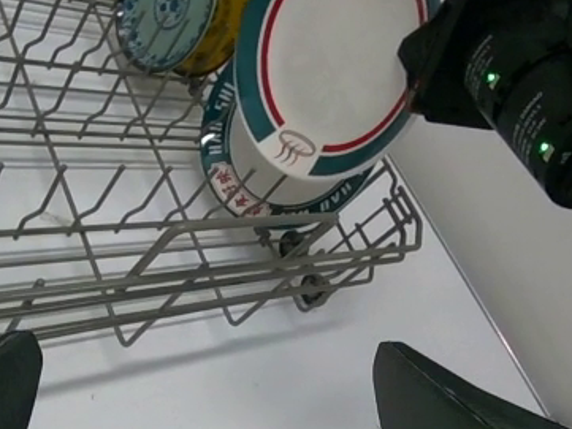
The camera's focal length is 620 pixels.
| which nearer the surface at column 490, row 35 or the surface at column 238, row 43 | The surface at column 490, row 35. |
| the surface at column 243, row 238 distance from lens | 641 millimeters. |
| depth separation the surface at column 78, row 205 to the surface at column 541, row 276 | 333 millimeters. |
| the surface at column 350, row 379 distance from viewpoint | 632 millimeters. |
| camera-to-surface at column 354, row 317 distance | 692 millimeters. |
